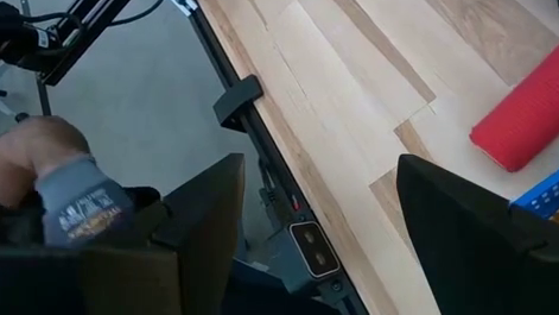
From the viewpoint of this photo, the blue slotted plastic basket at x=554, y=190 is 21.9 centimeters away.
Measured against the claw, the blue slotted plastic basket lies right.
In the camera picture, the vertical way to aim at the blue slotted plastic basket is down.
